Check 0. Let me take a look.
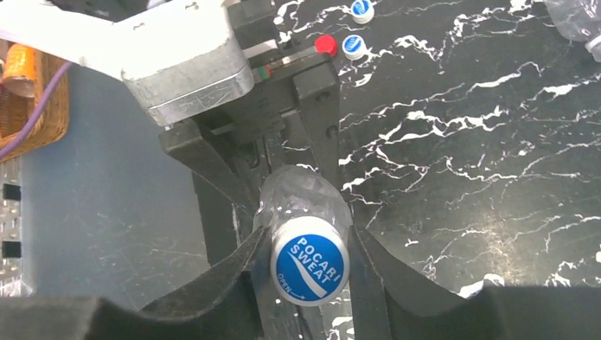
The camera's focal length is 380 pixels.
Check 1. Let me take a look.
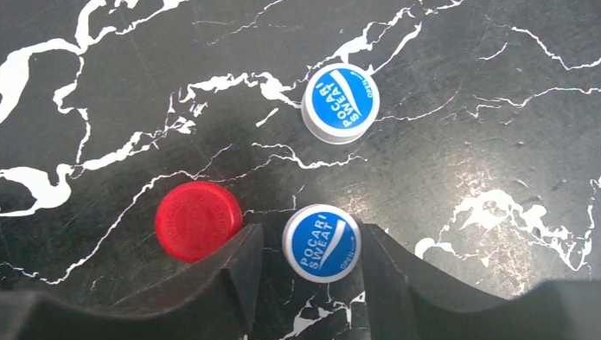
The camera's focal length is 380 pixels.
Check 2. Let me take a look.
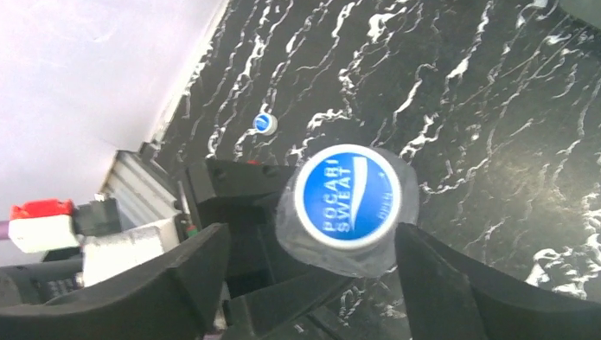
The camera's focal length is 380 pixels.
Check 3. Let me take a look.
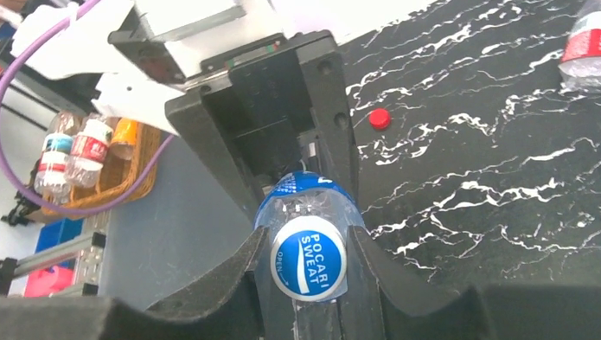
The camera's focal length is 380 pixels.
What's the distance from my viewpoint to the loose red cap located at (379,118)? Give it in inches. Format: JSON {"value_in": 23.3}
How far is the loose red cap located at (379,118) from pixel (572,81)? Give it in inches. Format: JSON {"value_in": 10.3}
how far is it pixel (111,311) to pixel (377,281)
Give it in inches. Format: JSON {"value_in": 2.5}
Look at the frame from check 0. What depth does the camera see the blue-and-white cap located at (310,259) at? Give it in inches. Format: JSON {"value_in": 5.1}
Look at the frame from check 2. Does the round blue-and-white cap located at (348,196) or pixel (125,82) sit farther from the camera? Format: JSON {"value": "pixel (125,82)"}
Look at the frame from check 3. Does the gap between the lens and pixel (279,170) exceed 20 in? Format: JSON {"value": false}
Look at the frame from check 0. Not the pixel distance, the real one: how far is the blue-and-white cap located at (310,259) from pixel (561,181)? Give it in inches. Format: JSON {"value_in": 15.4}
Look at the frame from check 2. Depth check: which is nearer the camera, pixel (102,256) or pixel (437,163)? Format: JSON {"value": "pixel (102,256)"}
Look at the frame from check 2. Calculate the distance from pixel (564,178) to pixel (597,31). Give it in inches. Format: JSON {"value_in": 6.2}
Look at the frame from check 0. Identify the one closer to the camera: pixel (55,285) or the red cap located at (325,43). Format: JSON {"value": "red cap located at (325,43)"}
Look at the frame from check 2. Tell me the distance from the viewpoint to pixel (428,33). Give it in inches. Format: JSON {"value_in": 18.3}
